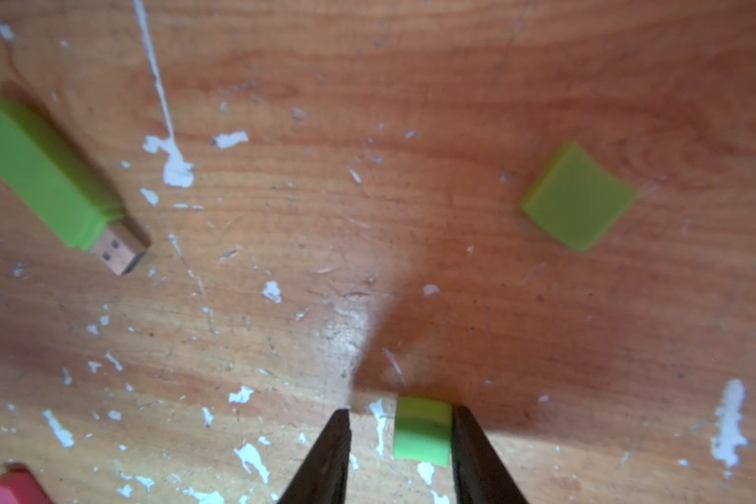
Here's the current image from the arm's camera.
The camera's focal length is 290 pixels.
### Depth of the green cover at (576, 200) from the viewer?
(A) 66 millimetres
(B) 14 millimetres
(C) 30 millimetres
(D) 6 millimetres
A

### Looking at the picture, what's the actual width of the green cover at (576, 200)?
(A) 19 millimetres
(B) 9 millimetres
A

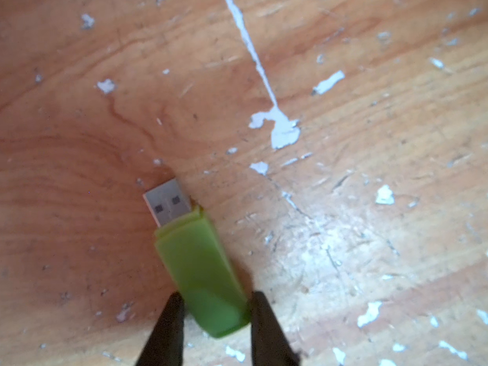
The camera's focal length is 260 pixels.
### Depth of the green usb drive at (188, 247) from the viewer?
(A) 83 millimetres
(B) 59 millimetres
A

### Looking at the picture, what's the actual width of the green usb drive at (188, 247)?
(A) 19 millimetres
(B) 44 millimetres
(C) 29 millimetres
A

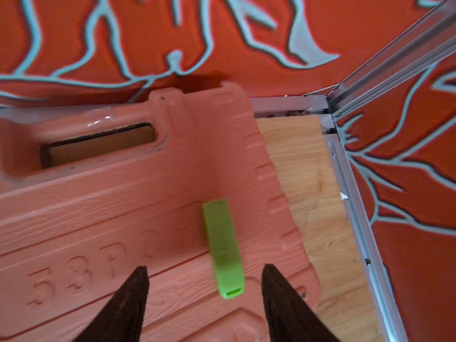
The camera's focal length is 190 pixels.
### Depth of the green usb drive at (222, 242) from the viewer?
(A) 37 millimetres
(B) 130 millimetres
(C) 70 millimetres
B

